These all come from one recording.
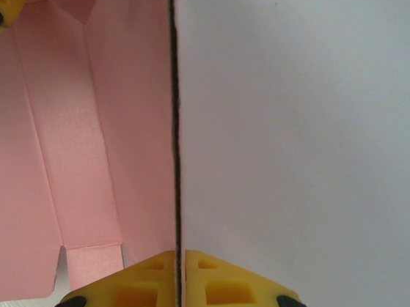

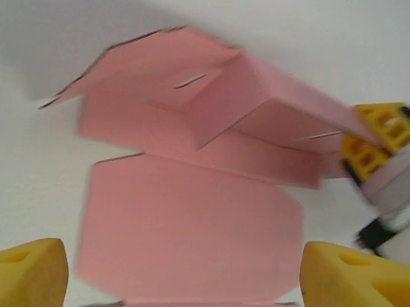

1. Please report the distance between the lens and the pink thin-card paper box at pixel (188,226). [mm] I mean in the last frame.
279 millimeters
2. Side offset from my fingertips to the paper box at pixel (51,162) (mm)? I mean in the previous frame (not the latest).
left: 86 millimeters
